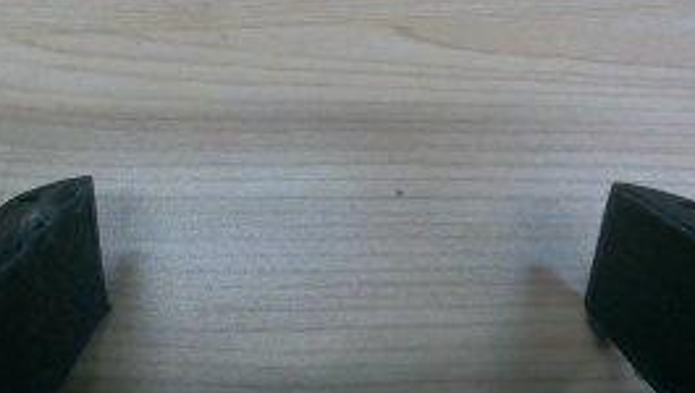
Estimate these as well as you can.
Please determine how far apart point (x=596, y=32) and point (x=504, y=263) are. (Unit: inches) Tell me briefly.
The distance is about 2.4 in.
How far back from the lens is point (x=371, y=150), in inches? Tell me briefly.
4.4 in.
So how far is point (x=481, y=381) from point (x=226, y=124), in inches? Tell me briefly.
Estimated: 2.6 in.
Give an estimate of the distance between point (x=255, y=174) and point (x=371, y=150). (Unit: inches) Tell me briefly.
The distance is about 0.9 in.
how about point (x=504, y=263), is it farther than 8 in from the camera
No
